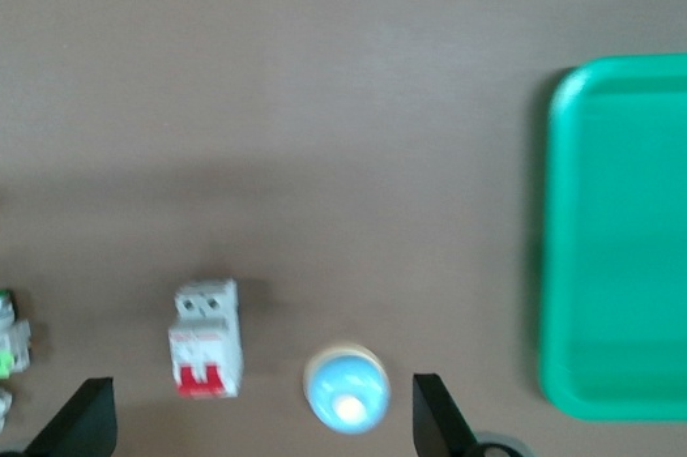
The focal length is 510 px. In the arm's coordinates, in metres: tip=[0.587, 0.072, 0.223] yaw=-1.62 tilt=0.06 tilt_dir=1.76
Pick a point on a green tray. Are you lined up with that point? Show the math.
Green tray: at (626, 308)
Where the gripper would land: (298, 238)
Gap right in the image ≈ 0.254 m
Gap up in the image ≈ -0.057 m
Image right, in the arm's axes = (cos(yaw), sin(yaw)) = (cos(-1.62), sin(-1.62)) = (-0.049, -0.999)
Image up, in the arm's axes = (-sin(yaw), cos(yaw)) = (0.999, -0.049)
Move = gap right × image right + gap up × image up = 0.254 × (-0.049, -0.999) + (-0.057) × (0.999, -0.049) = (-0.069, -0.251) m
Target = tip + move = (0.587, 0.072) + (-0.069, -0.251) = (0.518, -0.179) m
Distance to move = √((-0.069)² + (-0.251)²) = 0.260 m
Lined up (within 0.02 m)? 0.260 ≥ 0.02, so no
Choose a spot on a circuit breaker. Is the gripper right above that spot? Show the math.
Circuit breaker: at (205, 342)
Where the gripper would land: (298, 238)
Gap right in the image ≈ -0.060 m
Gap up in the image ≈ -0.059 m
Image right, in the arm's axes = (cos(yaw), sin(yaw)) = (cos(-1.62), sin(-1.62)) = (-0.049, -0.999)
Image up, in the arm's axes = (-sin(yaw), cos(yaw)) = (0.999, -0.049)
Move = gap right × image right + gap up × image up = -0.060 × (-0.049, -0.999) + (-0.059) × (0.999, -0.049) = (-0.056, 0.063) m
Target = tip + move = (0.587, 0.072) + (-0.056, 0.063) = (0.531, 0.135) m
Distance to move = √((-0.056)² + 0.063²) = 0.084 m
Lined up (within 0.02 m)? 0.084 ≥ 0.02, so no
